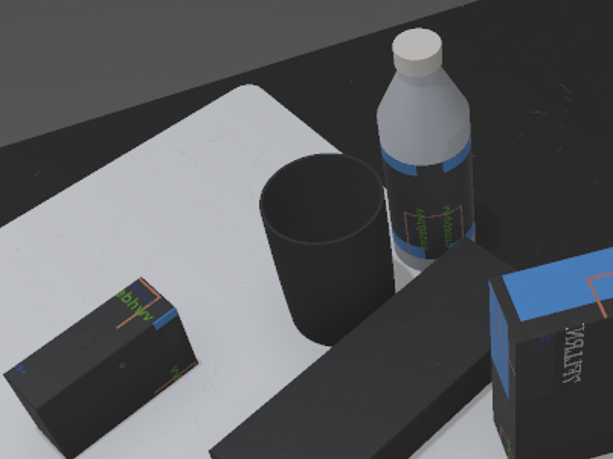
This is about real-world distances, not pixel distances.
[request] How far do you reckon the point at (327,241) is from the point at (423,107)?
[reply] 10 cm
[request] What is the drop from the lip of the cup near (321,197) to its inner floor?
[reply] 11 cm
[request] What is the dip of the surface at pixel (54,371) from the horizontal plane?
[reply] 0°
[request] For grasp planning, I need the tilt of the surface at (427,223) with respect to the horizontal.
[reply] 90°
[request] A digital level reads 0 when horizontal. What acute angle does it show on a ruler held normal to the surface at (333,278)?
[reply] 1°
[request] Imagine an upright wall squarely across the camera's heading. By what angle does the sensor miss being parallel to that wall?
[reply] 47°
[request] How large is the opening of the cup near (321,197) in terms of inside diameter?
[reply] 8 cm
